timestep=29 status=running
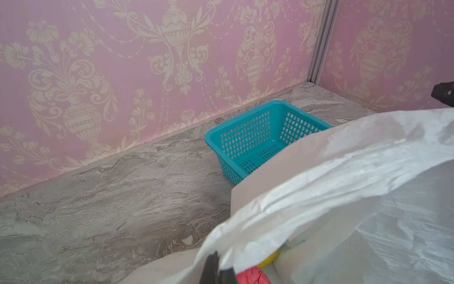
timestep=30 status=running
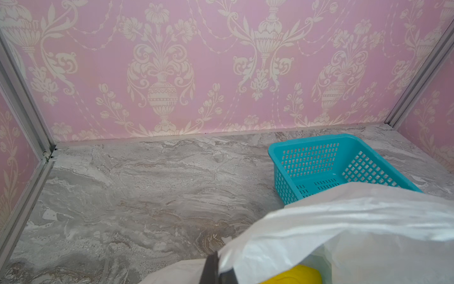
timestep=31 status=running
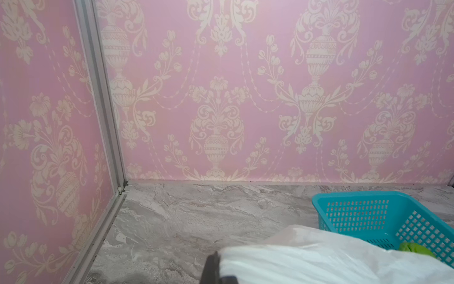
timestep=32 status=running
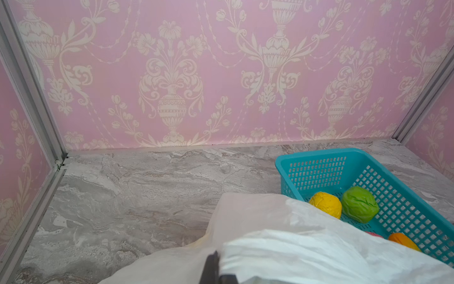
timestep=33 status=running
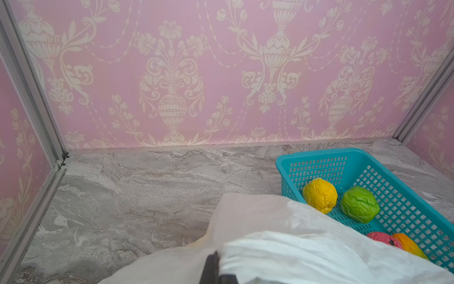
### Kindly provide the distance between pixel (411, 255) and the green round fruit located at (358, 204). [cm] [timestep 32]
38.2 centimetres

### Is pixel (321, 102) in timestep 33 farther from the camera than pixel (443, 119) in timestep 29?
Yep

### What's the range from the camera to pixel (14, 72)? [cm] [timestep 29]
41.3 centimetres

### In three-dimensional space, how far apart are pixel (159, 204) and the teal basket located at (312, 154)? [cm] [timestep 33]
38.0 centimetres

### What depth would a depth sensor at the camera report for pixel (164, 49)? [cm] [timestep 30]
51.8 centimetres

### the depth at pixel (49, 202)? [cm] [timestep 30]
43.6 centimetres

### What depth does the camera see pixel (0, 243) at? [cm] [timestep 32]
40.6 centimetres

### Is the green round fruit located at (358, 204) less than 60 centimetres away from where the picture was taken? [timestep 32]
Yep

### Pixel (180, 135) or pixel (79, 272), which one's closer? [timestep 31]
Pixel (79, 272)

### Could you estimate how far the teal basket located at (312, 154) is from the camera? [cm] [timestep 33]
52.7 centimetres

